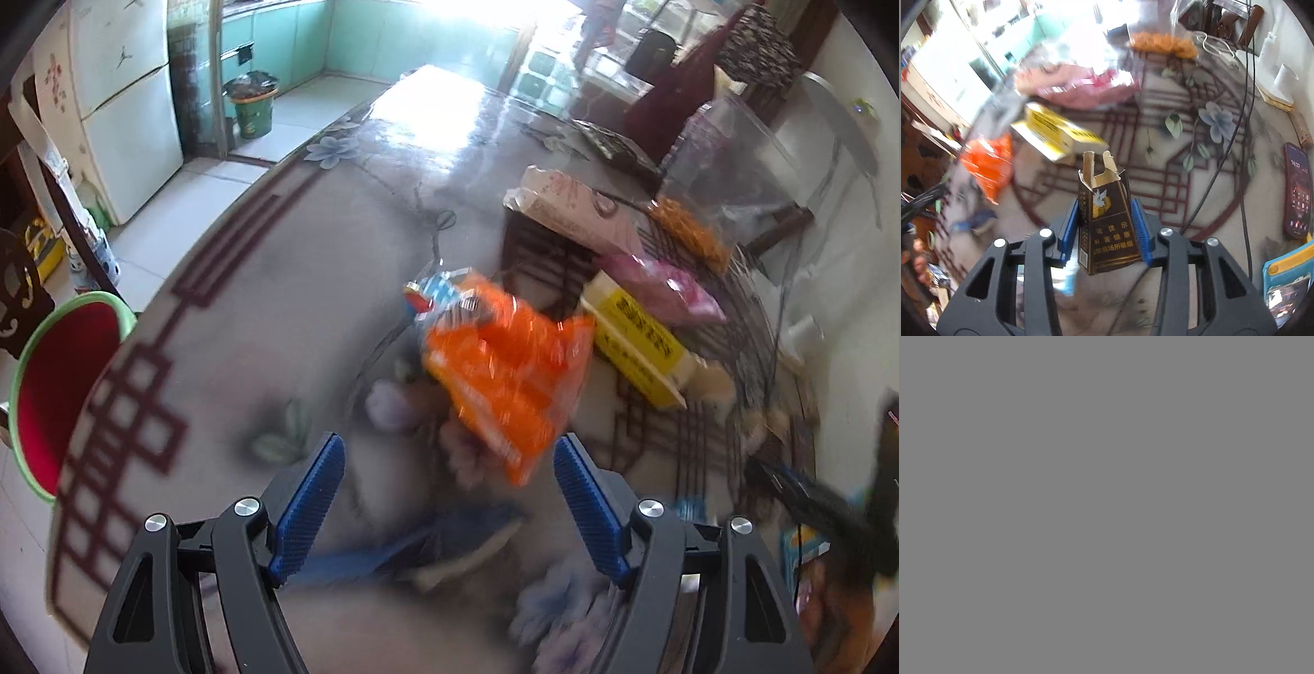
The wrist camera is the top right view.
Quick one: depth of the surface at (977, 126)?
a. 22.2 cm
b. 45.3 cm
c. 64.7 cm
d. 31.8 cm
d. 31.8 cm
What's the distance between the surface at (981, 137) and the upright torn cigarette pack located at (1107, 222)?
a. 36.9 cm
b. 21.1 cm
a. 36.9 cm
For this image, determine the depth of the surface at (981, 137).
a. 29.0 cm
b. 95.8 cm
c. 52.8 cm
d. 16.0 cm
a. 29.0 cm
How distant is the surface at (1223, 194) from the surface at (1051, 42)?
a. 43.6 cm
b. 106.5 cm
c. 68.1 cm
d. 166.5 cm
c. 68.1 cm
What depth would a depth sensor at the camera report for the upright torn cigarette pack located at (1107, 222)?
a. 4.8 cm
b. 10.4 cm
b. 10.4 cm
